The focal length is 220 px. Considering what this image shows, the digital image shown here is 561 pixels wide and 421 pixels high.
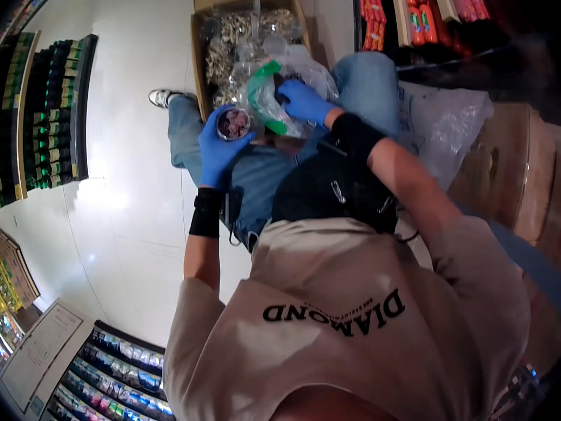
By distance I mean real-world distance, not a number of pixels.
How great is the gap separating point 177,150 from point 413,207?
0.596 metres

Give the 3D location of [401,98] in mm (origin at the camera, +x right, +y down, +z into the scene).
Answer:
(330, -304, 461)

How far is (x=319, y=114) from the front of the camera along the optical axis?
0.475 metres

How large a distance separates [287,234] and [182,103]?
0.708m

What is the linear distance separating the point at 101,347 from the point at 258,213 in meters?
2.459

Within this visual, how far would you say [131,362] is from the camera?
132.7 centimetres

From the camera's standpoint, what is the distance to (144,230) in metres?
1.191

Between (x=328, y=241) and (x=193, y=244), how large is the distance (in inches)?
10.92

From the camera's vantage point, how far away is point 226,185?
47.4 centimetres

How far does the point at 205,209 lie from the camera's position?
442 millimetres

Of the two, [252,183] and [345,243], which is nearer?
[345,243]

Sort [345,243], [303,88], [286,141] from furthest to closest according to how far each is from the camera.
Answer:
[286,141], [303,88], [345,243]

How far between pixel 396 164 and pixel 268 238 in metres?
0.273

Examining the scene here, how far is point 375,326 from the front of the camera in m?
0.199

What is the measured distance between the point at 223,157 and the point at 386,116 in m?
0.376

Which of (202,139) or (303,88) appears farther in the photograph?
(303,88)

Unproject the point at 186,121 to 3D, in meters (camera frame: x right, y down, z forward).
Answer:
(-0.308, -0.293, 0.620)

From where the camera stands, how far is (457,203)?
1.436 ft

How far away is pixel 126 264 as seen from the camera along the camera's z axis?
1311mm

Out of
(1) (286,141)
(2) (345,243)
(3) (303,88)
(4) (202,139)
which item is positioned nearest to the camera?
(2) (345,243)

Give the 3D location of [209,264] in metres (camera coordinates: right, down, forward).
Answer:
(-0.147, 0.112, 0.425)

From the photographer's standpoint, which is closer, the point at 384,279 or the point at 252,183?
the point at 384,279

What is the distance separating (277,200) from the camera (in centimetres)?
41.9
